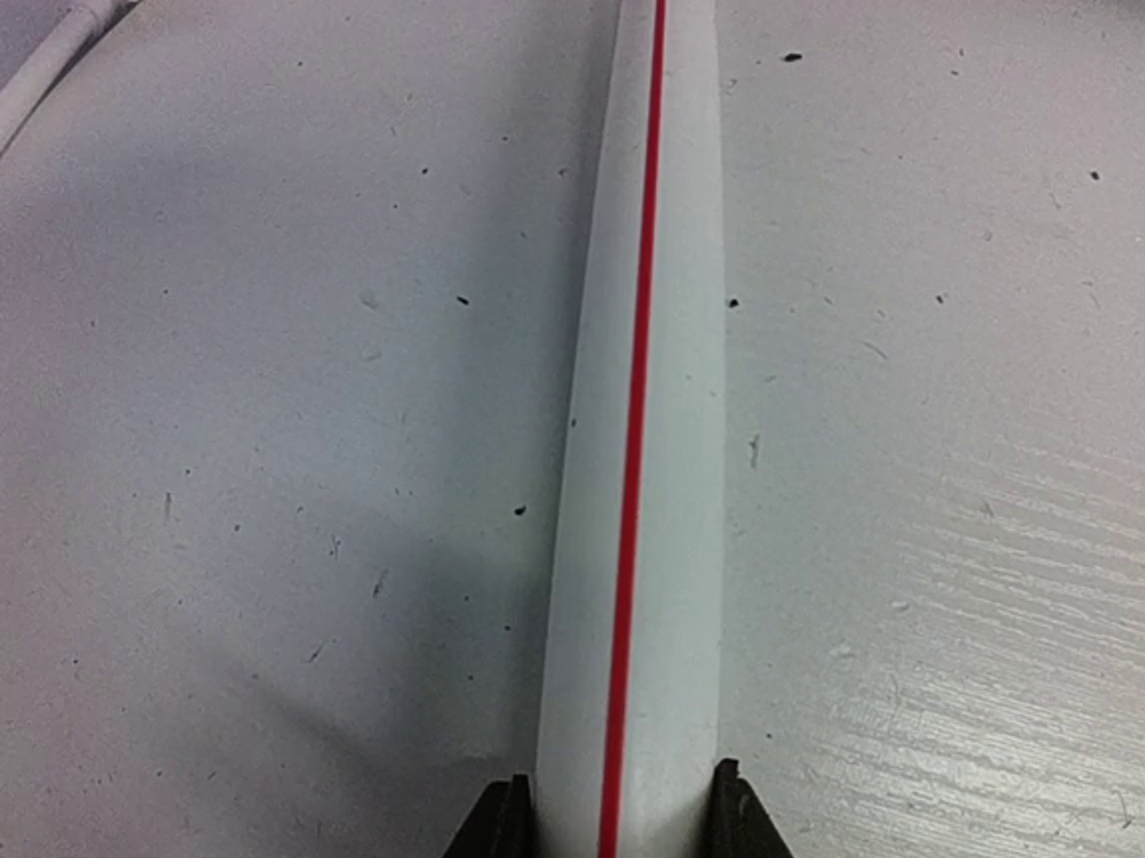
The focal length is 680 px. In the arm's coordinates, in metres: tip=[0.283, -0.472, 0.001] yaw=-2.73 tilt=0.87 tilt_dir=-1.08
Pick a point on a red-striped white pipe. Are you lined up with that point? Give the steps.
Red-striped white pipe: pixel (627, 751)
Where the gripper would land if lowered vertically: (623, 804)
Offset right in the image ≈ 0.001 m
Offset up in the image ≈ 0.008 m
Image right, in the arm's axes = (cos(yaw), sin(yaw)) = (cos(-2.73), sin(-2.73)) = (-0.916, -0.400)
Image up, in the arm's axes = (-sin(yaw), cos(yaw)) = (0.400, -0.916)
Move = offset right × image right + offset up × image up = 0.001 × (-0.916, -0.400) + 0.008 × (0.400, -0.916) = (0.002, -0.008) m
New position = tip + move = (0.283, -0.472) + (0.002, -0.008) = (0.285, -0.480) m
Distance to move = √(0.002² + (-0.008)²) = 0.008 m
Lined up (within 0.02 m)? 0.008 < 0.02, so yes
